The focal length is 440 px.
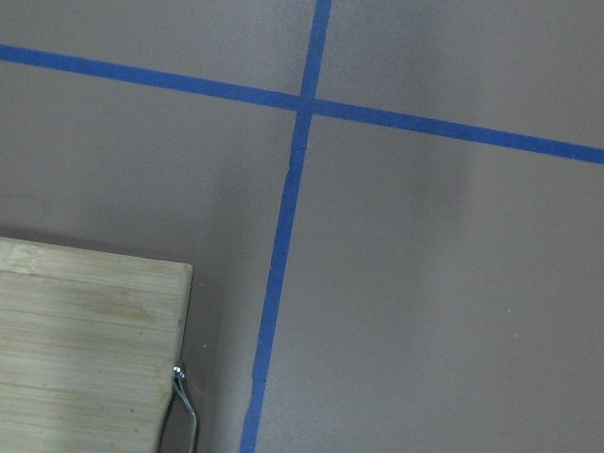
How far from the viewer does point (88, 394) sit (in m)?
0.266

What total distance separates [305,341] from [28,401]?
0.173m

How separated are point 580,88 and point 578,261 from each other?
0.121 m

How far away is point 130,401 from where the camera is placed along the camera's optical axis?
0.267 m

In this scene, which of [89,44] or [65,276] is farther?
[89,44]

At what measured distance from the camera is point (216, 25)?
293 millimetres

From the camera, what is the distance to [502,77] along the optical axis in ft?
0.989

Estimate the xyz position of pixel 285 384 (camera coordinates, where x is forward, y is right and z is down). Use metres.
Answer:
(0.290, -0.012, 0.106)

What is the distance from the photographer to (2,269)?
26.6cm

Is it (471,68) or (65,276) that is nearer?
(65,276)

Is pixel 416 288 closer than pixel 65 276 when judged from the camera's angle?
No

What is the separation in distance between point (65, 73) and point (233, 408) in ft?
0.812

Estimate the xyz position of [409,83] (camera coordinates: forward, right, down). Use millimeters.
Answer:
(298, 72, -97)

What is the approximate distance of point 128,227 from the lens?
28.7 cm

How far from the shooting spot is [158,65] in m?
0.290

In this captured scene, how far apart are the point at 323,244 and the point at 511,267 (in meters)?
0.130

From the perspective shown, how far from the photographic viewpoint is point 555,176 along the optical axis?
0.991ft

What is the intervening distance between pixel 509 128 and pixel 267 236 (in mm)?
182

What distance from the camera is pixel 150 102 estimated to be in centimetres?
29.0

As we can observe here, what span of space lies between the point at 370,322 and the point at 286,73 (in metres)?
0.177

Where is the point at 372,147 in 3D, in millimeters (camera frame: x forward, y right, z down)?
(296, 47, -53)
